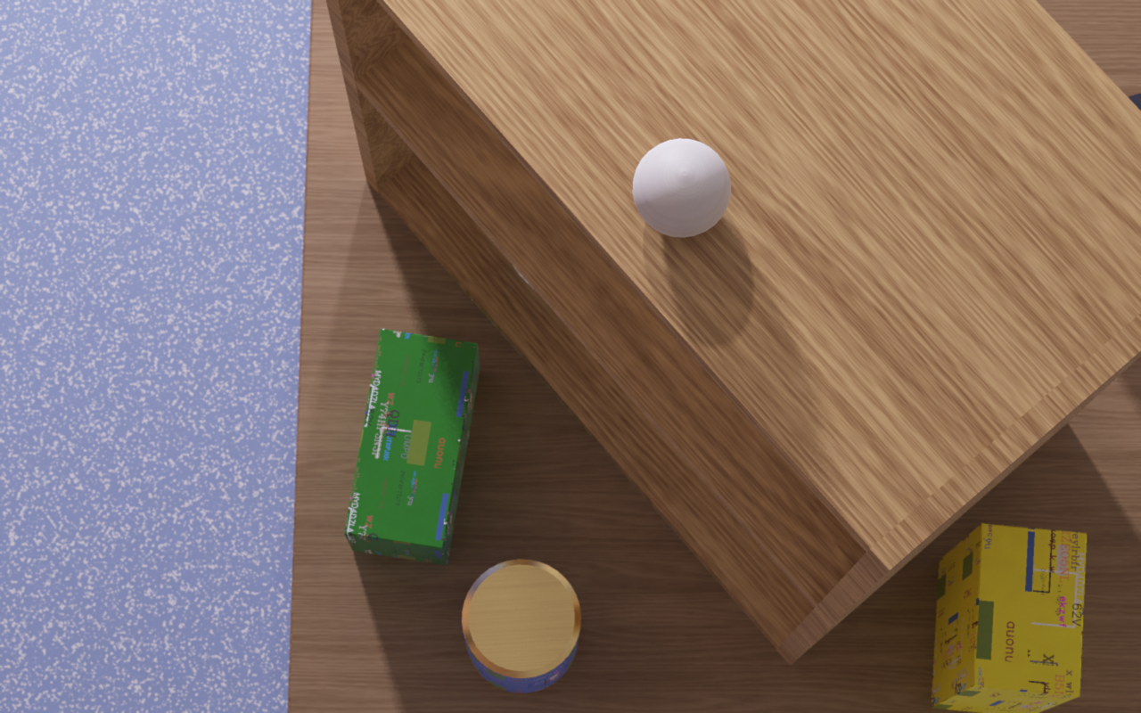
- How long would a straight line from the ball at pixel x=681, y=188 to the can at pixel x=521, y=625 be in m?
- approximately 0.43 m
- Which sits in front relative to the camera, pixel x=614, y=452 or the ball at pixel x=681, y=188?
- the ball at pixel x=681, y=188
- hey which is further back, pixel x=813, y=193 or the box at pixel x=413, y=446
- the box at pixel x=413, y=446
- Of the can at pixel x=521, y=625 and pixel x=958, y=101, which has the smaller depth?
- pixel x=958, y=101
- i need the depth for pixel x=693, y=123
Answer in m.
- approximately 1.21 m
- Which is further off, pixel x=284, y=469 or pixel x=360, y=411?
- pixel x=284, y=469
